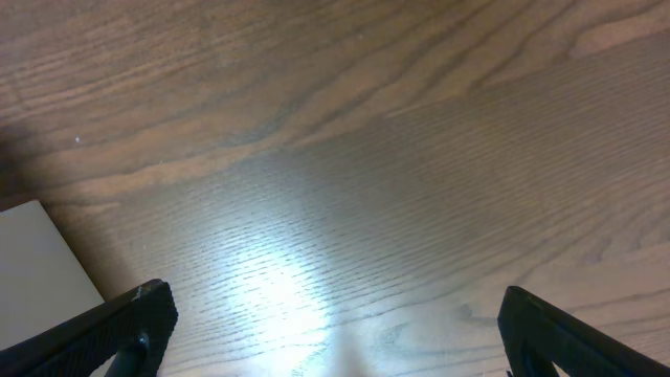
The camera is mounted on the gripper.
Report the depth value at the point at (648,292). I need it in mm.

314 millimeters

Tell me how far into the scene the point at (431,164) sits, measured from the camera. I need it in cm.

26.8 centimeters

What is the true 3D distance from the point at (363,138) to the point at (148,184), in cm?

16.8 centimeters

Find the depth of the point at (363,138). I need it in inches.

10.2 inches

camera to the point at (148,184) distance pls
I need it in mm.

258 millimeters

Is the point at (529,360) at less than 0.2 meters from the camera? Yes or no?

yes

